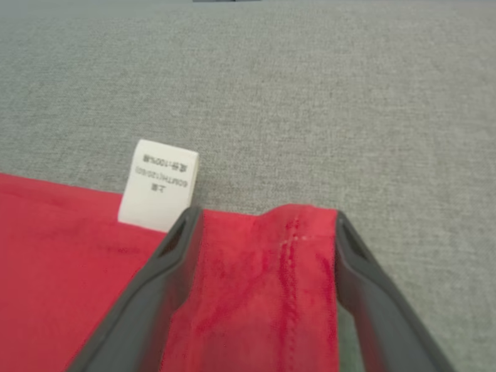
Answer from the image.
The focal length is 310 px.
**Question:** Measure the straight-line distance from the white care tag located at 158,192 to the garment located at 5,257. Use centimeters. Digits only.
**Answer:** 6.7

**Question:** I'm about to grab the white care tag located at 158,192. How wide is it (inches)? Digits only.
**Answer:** 0.9

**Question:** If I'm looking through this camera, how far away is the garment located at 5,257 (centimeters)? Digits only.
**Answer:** 11.4

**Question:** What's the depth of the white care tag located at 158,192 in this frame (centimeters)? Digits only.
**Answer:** 10.7

